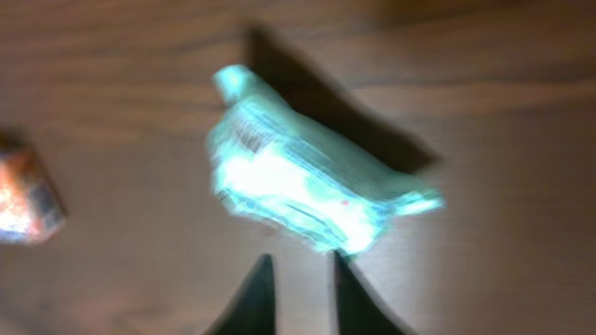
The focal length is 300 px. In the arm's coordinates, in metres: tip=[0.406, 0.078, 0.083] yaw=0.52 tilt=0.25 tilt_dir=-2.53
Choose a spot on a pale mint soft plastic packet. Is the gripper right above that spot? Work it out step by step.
Pale mint soft plastic packet: pixel (299, 180)
Where the gripper would land: (324, 191)
Offset right in the image ~ -0.012 m
Offset up in the image ~ 0.005 m
Image right, in the arm's axes = (cos(yaw), sin(yaw)) = (cos(0.52), sin(0.52)) = (0.868, 0.497)
Image up, in the arm's axes = (-sin(yaw), cos(yaw)) = (-0.497, 0.868)
Move = offset right * image right + offset up * image up = -0.012 * (0.868, 0.497) + 0.005 * (-0.497, 0.868) = (-0.013, -0.002) m
New position = tip + move = (0.406, 0.078) + (-0.013, -0.002) = (0.393, 0.076) m
Distance to move = sqrt((-0.013)**2 + (-0.002)**2) = 0.013 m
Lined up (within 0.02 m)? 0.013 < 0.02, so yes
